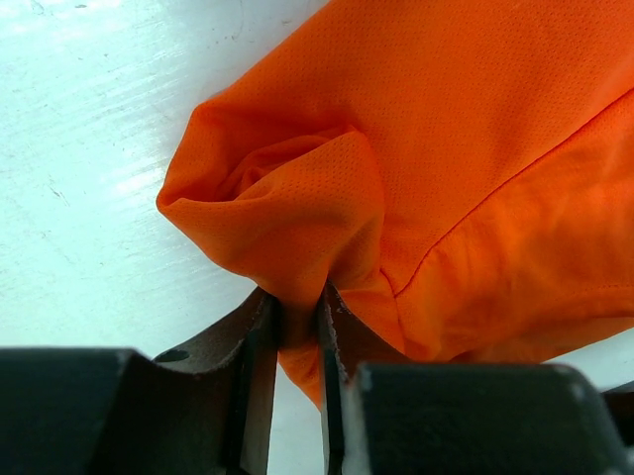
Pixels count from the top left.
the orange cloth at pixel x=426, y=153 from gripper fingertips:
3 in
